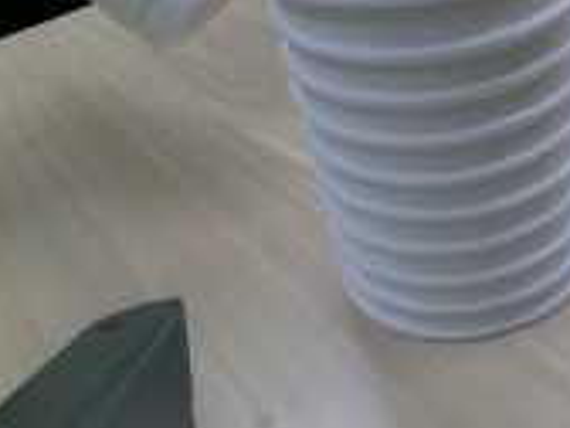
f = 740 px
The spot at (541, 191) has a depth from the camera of 0.195 m.
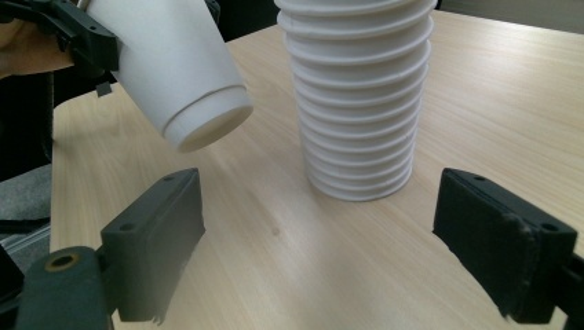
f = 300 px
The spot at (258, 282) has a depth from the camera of 0.188 m.
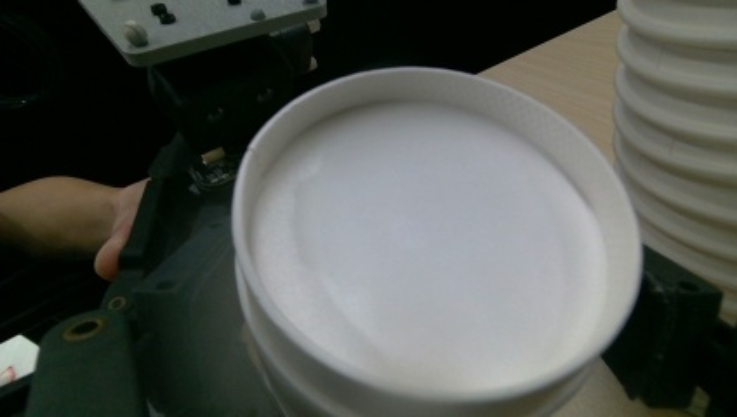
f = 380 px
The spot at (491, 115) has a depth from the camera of 0.069 m.
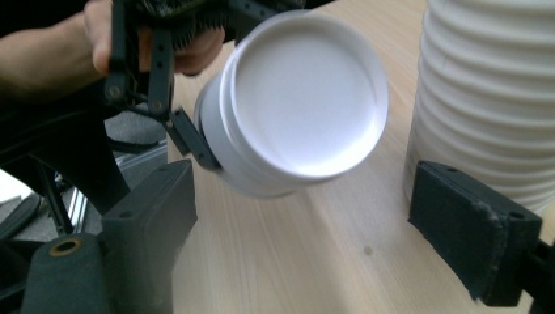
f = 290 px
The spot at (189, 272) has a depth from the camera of 0.227 m.
